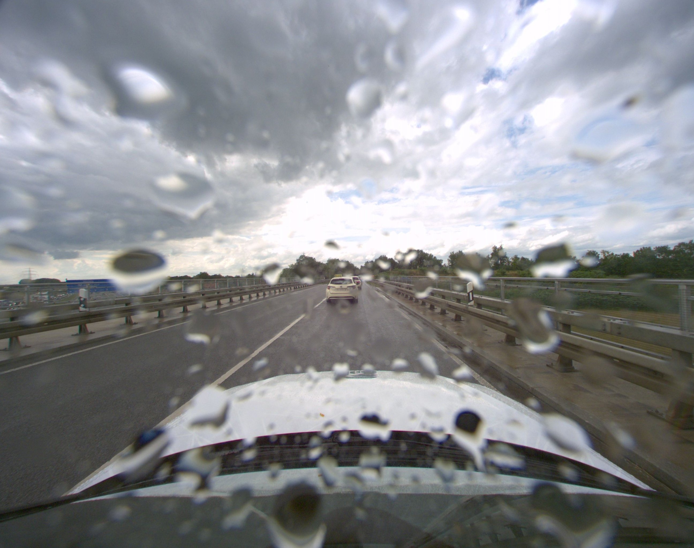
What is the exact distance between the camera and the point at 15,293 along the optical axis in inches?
312

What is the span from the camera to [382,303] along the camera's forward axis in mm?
13680

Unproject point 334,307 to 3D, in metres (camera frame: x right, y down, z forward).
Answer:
(-0.80, 1.62, 12.03)

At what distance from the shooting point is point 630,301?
72.2m

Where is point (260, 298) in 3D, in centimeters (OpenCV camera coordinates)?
(-600, 168, 1706)

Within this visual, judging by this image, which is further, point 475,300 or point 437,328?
point 437,328

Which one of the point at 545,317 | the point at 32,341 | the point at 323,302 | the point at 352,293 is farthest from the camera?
the point at 323,302

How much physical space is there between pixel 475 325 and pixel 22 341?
10.1 metres

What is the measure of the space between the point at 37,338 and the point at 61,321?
1.14 meters

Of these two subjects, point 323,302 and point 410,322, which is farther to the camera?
point 323,302

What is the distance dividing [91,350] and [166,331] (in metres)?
1.87

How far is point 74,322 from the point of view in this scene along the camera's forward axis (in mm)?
6316

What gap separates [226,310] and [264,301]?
12.6 feet

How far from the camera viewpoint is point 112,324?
8294 mm

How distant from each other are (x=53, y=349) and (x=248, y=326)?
3977 mm

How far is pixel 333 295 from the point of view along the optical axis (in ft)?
44.4

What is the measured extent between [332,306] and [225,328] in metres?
6.24

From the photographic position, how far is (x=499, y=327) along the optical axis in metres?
4.91

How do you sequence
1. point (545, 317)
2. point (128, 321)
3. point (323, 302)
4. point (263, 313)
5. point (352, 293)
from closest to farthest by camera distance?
point (545, 317)
point (128, 321)
point (263, 313)
point (352, 293)
point (323, 302)

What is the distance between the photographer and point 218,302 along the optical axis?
533 inches

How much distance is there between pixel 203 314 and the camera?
1054cm

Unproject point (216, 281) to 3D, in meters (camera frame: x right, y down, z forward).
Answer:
(-10.04, 0.66, 19.19)

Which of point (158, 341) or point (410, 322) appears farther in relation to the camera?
point (410, 322)
